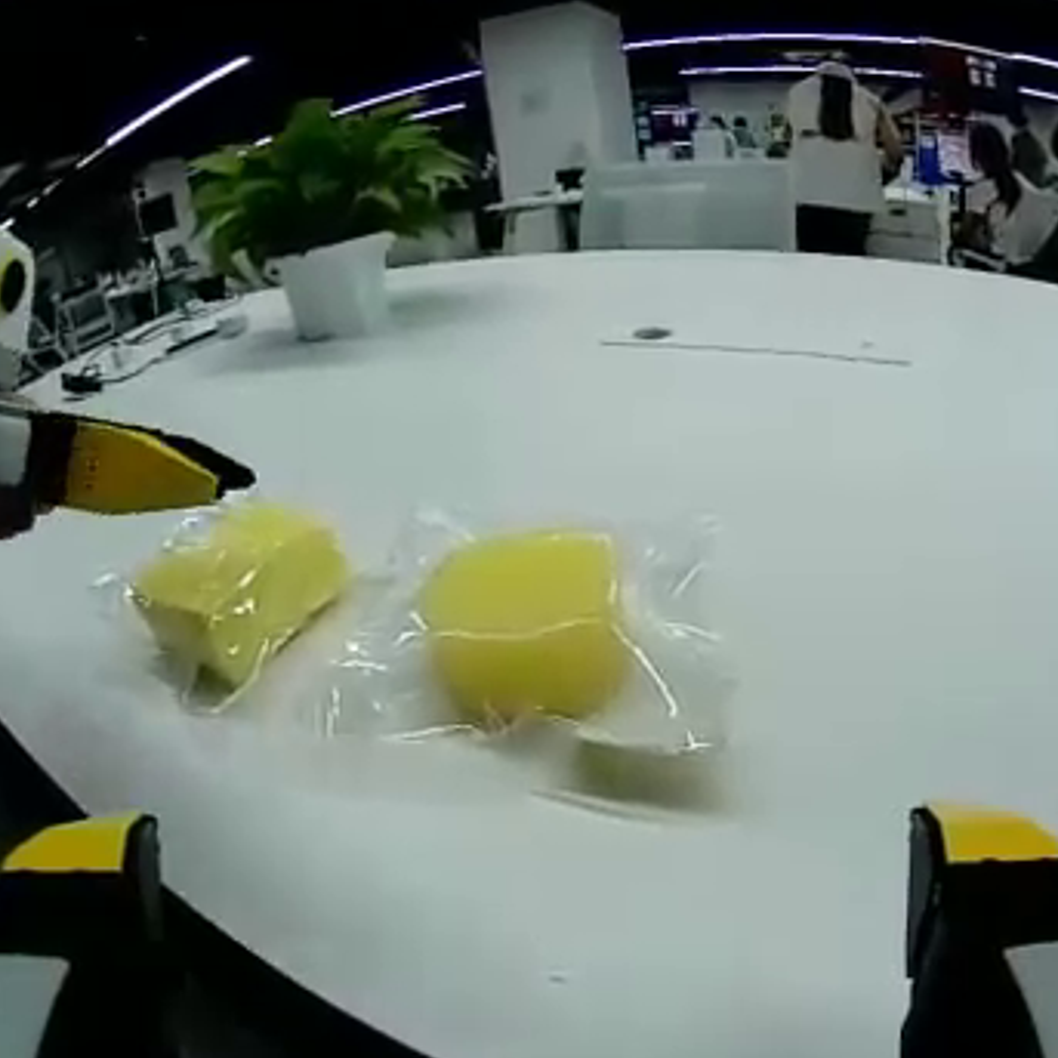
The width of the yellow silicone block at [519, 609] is 66 mm.
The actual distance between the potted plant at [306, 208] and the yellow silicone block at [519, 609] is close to 693 mm.
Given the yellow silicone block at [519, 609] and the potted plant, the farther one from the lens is the potted plant.
